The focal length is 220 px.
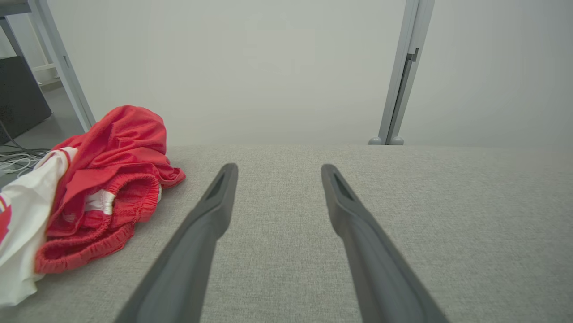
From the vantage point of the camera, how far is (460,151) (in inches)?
15.17

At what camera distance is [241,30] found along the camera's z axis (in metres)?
0.57

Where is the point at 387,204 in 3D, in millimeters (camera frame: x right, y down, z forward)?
(124, 57, 265)

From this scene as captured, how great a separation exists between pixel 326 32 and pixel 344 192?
0.58 metres

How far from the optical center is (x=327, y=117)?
678 mm

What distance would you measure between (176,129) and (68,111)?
164.0 cm

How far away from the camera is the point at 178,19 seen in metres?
0.57

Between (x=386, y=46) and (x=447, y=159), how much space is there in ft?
1.17

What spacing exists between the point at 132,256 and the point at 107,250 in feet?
0.08

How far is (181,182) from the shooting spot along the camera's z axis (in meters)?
0.32

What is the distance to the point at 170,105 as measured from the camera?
2.302 feet

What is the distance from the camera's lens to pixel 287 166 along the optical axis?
348mm

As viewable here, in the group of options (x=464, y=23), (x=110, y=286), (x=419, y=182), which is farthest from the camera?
(x=464, y=23)

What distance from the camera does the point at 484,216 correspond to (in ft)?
0.79

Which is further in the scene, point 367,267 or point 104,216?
point 104,216

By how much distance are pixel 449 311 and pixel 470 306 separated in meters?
0.02

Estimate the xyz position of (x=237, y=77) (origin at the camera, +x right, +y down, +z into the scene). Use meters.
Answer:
(-0.141, -0.234, 0.639)

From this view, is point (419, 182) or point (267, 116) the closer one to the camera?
point (419, 182)

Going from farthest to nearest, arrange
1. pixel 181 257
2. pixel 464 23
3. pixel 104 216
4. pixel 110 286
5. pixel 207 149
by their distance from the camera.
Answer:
pixel 464 23
pixel 207 149
pixel 104 216
pixel 110 286
pixel 181 257

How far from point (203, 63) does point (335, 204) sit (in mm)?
663

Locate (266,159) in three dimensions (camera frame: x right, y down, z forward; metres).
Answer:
(-0.032, 0.005, 0.374)

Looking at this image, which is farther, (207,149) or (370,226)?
(207,149)

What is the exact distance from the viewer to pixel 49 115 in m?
1.58
